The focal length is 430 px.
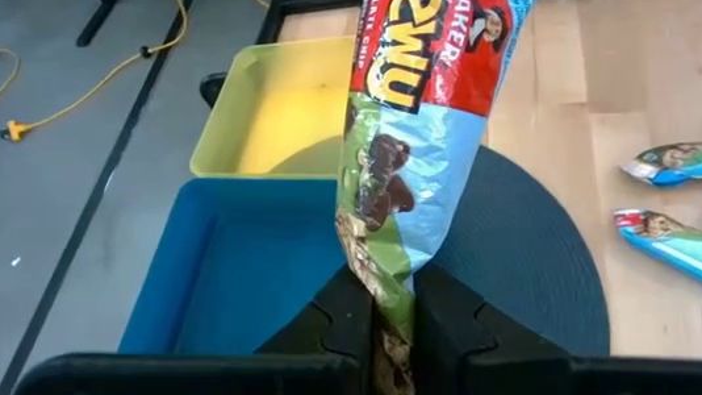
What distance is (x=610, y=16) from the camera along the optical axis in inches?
19.01

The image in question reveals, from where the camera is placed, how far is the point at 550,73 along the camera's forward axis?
465mm

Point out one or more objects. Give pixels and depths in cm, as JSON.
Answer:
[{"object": "red-green-blue multicoloured granola bar", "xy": [433, 125], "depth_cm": 7.1}, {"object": "blue tray", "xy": [221, 282], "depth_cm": 43.0}]

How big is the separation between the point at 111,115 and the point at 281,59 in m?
1.782

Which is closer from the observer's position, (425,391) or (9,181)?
(425,391)

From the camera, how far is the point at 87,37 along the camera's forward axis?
7.672ft

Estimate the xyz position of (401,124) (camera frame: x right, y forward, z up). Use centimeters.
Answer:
(0.8, 7.1, 1.2)

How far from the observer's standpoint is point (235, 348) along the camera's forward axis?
1.280ft

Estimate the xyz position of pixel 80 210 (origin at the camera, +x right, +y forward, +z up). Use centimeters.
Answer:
(-111.5, 169.1, -5.2)

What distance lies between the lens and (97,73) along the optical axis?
215.6 centimetres

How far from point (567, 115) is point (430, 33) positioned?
0.422 metres

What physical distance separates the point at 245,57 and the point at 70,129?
6.278ft

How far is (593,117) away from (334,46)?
0.939 ft

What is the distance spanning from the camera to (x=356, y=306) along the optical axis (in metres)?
0.073

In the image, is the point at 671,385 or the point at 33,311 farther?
the point at 33,311

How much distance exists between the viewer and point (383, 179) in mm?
73

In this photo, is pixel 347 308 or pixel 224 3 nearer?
pixel 347 308

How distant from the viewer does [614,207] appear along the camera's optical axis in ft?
1.238
